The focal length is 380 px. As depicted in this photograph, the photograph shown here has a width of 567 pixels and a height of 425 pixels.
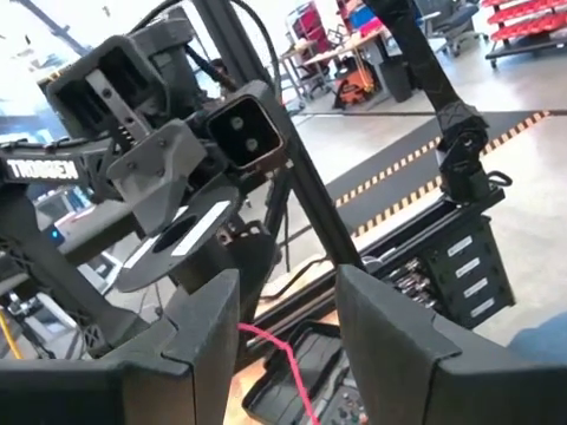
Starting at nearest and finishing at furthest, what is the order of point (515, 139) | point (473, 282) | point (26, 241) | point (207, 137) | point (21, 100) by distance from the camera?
point (207, 137)
point (26, 241)
point (473, 282)
point (21, 100)
point (515, 139)

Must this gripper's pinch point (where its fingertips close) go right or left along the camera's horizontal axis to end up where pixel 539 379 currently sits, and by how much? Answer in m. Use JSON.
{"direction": "right", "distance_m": 0.024}

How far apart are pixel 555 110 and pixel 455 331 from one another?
2.987 meters

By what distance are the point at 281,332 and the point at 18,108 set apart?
3.299ft

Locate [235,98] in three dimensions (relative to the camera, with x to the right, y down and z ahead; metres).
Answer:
(-0.032, -0.074, 0.248)

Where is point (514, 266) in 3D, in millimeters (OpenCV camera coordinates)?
(894, 209, 1537)

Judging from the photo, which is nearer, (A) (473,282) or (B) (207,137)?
(B) (207,137)

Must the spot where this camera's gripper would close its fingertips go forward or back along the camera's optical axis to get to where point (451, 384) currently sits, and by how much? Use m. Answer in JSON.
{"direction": "back", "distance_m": 0.054}

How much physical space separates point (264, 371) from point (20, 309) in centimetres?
67.4

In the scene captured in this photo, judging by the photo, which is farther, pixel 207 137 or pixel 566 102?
pixel 566 102

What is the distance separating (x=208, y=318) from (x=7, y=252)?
0.523 meters

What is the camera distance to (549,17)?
3.152 meters

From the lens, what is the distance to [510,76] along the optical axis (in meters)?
3.371

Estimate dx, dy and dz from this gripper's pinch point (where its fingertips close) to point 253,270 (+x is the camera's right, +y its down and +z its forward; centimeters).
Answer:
(-1.7, 0.6, 6.2)

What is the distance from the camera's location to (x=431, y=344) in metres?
0.064

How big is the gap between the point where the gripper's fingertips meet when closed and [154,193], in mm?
125

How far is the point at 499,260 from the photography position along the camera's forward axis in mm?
648

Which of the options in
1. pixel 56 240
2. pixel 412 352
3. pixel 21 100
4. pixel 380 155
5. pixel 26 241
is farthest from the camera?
pixel 380 155

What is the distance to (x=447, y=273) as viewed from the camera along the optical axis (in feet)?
2.062

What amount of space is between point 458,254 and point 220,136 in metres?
0.499

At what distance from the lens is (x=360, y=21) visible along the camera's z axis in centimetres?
469.2

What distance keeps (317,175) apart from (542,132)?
2328 millimetres

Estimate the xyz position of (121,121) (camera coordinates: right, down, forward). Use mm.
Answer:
(-100, -57, 230)

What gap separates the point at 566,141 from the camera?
2.129 meters

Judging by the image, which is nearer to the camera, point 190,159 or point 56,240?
point 190,159

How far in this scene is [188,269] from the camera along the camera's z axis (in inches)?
6.15

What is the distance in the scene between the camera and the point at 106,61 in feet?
0.716
